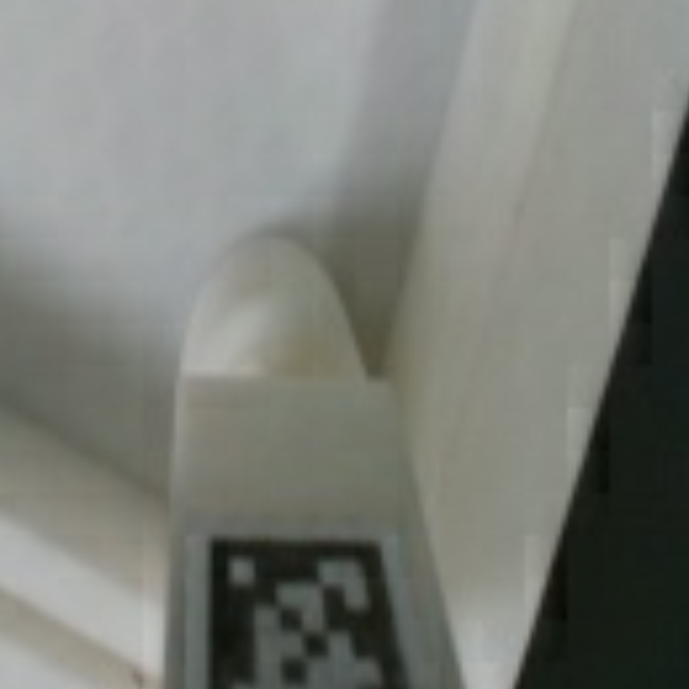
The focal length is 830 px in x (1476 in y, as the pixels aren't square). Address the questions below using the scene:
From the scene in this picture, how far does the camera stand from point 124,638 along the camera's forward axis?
133 mm

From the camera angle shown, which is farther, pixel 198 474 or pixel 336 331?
pixel 336 331

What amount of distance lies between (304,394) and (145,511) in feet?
0.161

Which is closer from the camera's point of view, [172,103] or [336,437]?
[336,437]

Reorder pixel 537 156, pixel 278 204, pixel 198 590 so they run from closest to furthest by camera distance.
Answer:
pixel 198 590, pixel 537 156, pixel 278 204

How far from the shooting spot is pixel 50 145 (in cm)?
14.3

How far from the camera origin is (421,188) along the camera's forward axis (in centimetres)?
15.4

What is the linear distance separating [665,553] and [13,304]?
0.131 m

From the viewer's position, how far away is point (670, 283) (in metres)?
0.168

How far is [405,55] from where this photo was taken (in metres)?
0.150

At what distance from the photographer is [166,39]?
0.143 m

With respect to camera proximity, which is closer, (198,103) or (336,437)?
(336,437)

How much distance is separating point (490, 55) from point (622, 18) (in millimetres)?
20

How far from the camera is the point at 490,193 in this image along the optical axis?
13.0 cm

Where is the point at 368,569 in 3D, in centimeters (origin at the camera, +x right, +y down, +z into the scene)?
(0.3, 1.4, 9.6)

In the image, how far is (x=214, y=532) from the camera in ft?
0.317

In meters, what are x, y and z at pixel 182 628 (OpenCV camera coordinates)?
(-0.017, 0.017, 0.087)

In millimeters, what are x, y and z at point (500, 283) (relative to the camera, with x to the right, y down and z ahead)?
(24, -5, 132)

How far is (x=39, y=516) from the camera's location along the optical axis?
0.433 feet

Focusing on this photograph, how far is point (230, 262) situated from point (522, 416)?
51 millimetres

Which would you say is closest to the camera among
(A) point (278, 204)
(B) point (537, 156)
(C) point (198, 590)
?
(C) point (198, 590)
